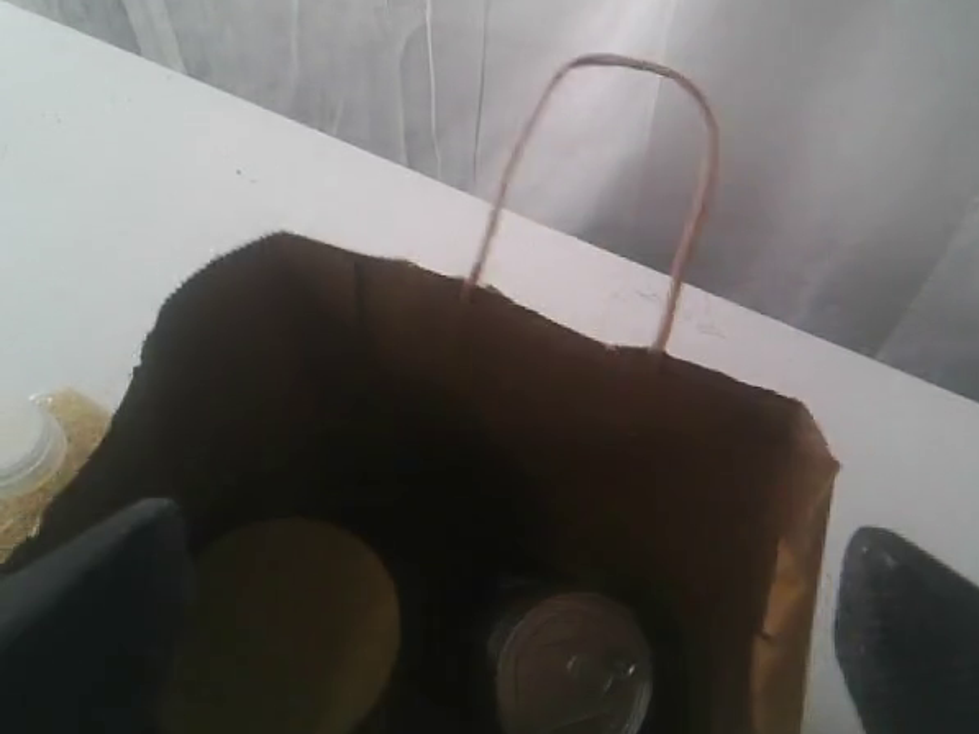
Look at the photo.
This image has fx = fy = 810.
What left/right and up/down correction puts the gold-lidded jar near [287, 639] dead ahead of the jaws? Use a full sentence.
The end effector points straight at the gold-lidded jar near [287, 639] after shifting 80 mm left and 118 mm down.
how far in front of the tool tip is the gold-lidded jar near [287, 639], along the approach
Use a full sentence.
Depth-wise, along the approach, the gold-lidded jar near [287, 639] lies in front of the fingers by 129 mm.
